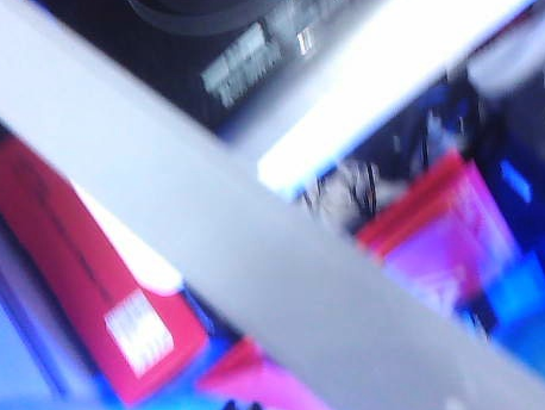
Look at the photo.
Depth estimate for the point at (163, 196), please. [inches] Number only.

7.0

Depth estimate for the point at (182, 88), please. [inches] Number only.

16.4

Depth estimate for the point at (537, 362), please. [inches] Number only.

20.7

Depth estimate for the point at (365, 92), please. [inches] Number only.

17.6

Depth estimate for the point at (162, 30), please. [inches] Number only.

17.3

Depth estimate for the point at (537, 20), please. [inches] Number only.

26.1

